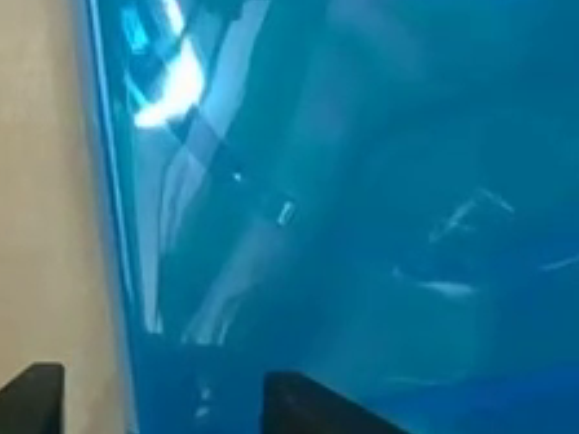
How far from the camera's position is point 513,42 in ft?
0.53

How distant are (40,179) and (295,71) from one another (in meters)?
0.05

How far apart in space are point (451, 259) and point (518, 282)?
0.046 ft

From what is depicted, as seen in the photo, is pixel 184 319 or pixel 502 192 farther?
pixel 502 192

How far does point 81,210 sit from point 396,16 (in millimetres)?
64

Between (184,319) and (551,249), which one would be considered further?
(551,249)

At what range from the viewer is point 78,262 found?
0.13m

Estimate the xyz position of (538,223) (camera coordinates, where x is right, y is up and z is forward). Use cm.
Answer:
(4.3, -0.2, 16.2)

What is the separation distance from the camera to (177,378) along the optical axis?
0.438ft

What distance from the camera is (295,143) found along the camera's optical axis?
14.4cm

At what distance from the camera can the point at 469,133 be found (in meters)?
0.16

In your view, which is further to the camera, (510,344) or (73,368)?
(510,344)

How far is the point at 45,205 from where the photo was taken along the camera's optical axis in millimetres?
131

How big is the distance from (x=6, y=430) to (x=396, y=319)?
0.09 meters

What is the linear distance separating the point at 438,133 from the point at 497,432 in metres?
0.05

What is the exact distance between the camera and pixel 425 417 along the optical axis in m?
0.15

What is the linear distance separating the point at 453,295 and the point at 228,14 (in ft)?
0.20

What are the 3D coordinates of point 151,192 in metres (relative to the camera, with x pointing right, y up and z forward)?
(-0.022, 0.004, 0.134)

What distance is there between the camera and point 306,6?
5.74 inches

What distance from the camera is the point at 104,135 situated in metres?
0.13

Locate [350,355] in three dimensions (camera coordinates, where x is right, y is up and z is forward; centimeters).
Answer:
(1.0, -2.4, 14.6)
